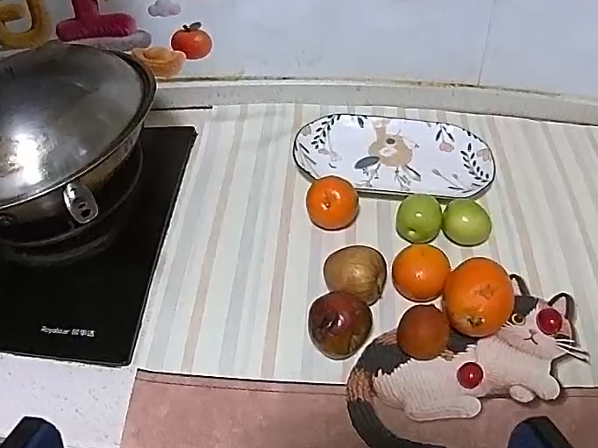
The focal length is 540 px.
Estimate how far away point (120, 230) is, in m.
0.637
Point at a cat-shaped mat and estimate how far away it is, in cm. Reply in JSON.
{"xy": [466, 379], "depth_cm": 49.3}
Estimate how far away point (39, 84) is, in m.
0.521
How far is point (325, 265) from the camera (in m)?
0.551
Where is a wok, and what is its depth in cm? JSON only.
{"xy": [36, 131], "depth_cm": 48.9}
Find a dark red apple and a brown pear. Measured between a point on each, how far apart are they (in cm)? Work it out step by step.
Dark red apple: pixel (339, 323), depth ≈ 48.9 cm
Brown pear: pixel (356, 273), depth ≈ 52.6 cm
Difference across the image ≈ 4.9 cm
Depth difference = 52.6 - 48.9 = 3.7 cm
Total distance = √(difference across the image² + depth difference²) = √(4.9² + 3.7²) = 6.1 cm
